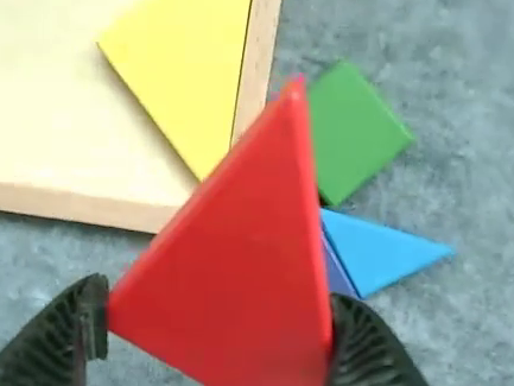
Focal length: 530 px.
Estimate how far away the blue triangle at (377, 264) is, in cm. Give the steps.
Actual size ≈ 2.4 cm
Edges: (368, 296), (389, 228)
Size in pixels = √((389 − 368)² + (296 − 228)²) = 71 px
Distance from the camera = focal length × actual size / size in pixels = 530 × 2.4 / 71 = 17.9 cm
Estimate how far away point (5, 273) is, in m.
0.195
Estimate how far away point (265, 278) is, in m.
0.103
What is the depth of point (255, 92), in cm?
17.6
